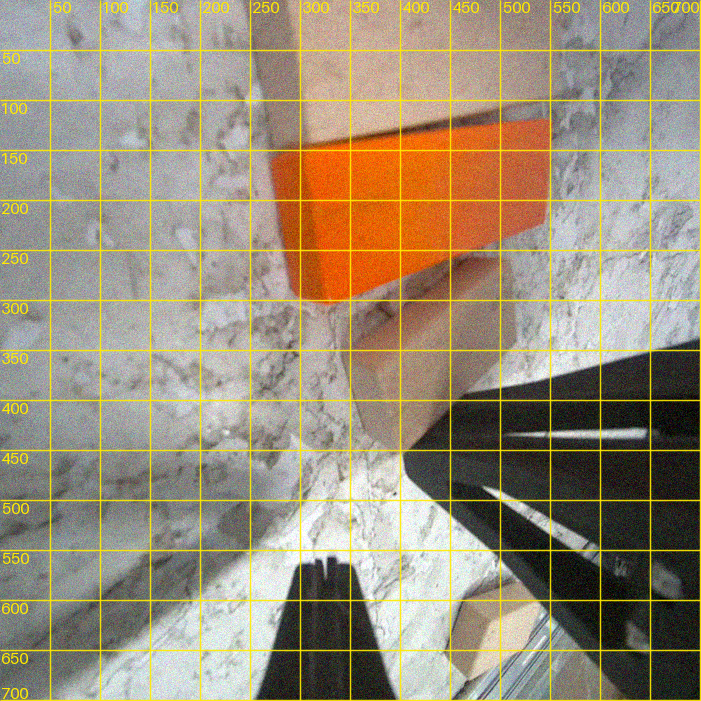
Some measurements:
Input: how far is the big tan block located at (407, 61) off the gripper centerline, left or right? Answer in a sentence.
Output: The lateral shift required before the jaws line up with the big tan block located at (407, 61) is 1.9cm right.
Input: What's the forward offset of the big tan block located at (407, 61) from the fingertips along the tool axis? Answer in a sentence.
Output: The gripper's remaining advance to be level with the big tan block located at (407, 61) is 3.5cm.
